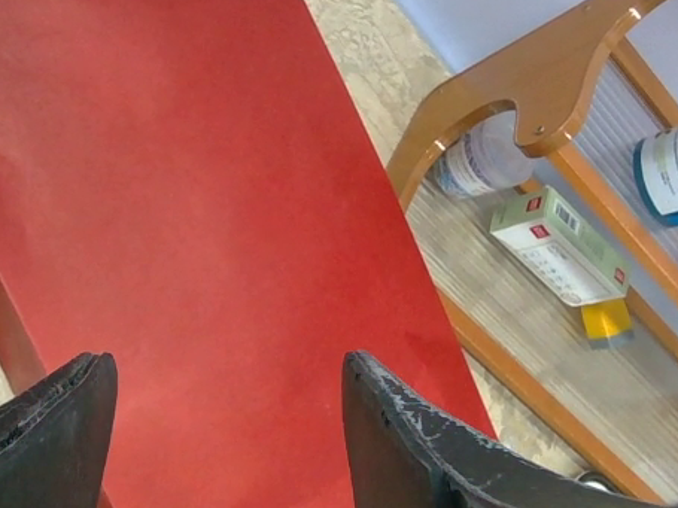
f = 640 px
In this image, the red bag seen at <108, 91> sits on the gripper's left.
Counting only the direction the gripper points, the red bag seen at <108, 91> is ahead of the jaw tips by 0.19 m.
